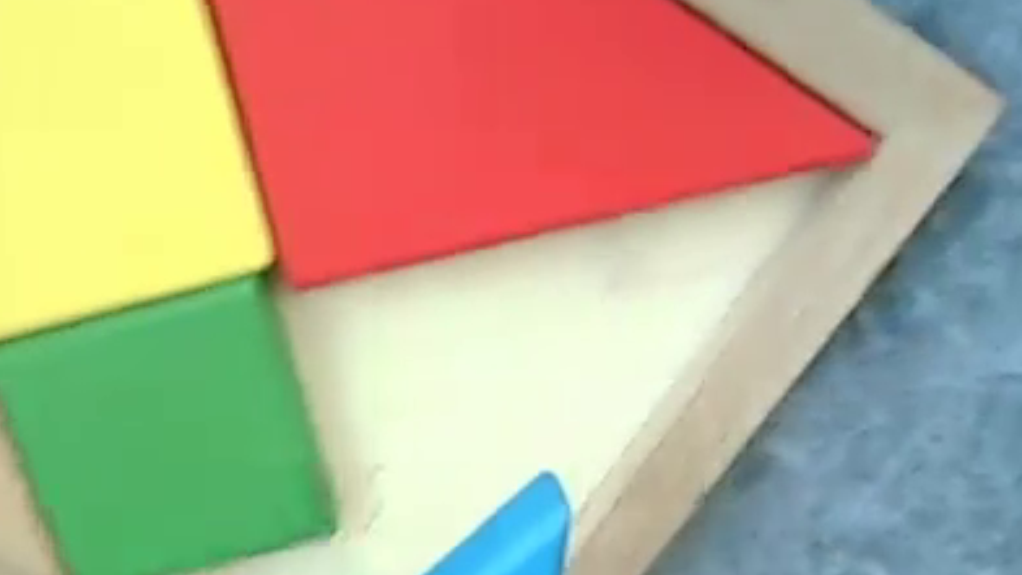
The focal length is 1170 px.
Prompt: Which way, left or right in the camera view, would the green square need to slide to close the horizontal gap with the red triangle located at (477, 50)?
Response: Right.

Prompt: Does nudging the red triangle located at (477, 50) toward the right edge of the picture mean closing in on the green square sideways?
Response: No.

